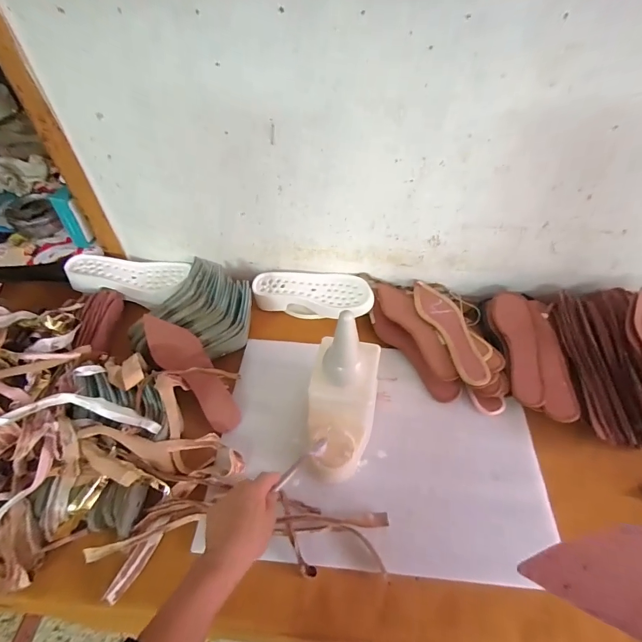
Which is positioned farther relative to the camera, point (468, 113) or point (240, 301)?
point (240, 301)

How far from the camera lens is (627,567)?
0.29m

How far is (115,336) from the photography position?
0.74 meters

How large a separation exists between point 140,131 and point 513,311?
743mm

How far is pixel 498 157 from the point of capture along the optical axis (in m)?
0.59

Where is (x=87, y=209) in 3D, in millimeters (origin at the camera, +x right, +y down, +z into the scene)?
(-456, -217, 719)

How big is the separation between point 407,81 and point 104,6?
41.4 centimetres

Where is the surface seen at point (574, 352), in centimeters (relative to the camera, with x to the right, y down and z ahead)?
(45.1, 5.6, 65.6)

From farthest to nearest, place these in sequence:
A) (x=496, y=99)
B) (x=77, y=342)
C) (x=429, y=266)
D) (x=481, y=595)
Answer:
(x=429, y=266) → (x=77, y=342) → (x=496, y=99) → (x=481, y=595)

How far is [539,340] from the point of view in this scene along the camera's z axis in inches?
26.54

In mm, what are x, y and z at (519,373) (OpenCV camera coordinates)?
(345, 91, 641)

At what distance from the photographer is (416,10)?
46.6 centimetres

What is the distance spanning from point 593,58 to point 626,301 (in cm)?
40.3

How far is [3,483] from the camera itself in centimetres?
52.3

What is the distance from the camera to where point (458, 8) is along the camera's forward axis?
1.525 ft

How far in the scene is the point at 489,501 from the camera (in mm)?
527

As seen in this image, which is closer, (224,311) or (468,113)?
(468,113)

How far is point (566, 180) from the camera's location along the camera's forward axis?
0.61 metres

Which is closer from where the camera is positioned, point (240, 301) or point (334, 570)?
point (334, 570)

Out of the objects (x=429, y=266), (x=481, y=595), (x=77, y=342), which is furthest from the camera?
(x=429, y=266)

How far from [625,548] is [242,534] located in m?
0.34

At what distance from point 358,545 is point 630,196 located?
2.338 feet

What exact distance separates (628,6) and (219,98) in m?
0.54
